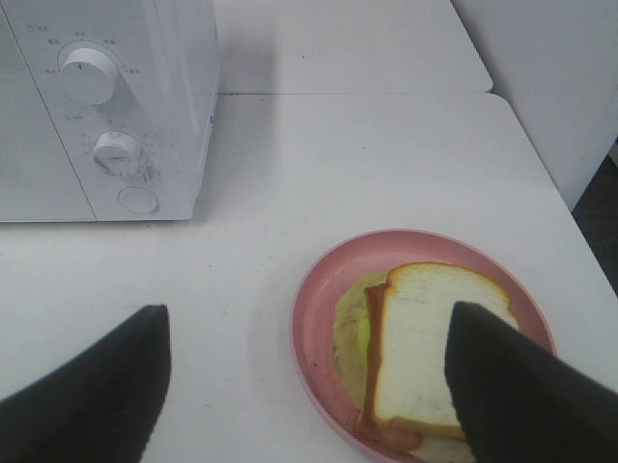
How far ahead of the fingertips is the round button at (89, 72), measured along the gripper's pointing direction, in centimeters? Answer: 25.5 centimeters
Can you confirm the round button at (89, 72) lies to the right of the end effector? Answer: No
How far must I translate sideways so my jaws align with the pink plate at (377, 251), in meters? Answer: Right by 0.071 meters
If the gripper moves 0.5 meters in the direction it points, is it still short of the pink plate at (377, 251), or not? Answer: No
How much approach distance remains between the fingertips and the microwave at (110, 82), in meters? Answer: 0.259 meters
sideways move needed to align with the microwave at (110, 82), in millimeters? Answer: Left by 136 millimeters
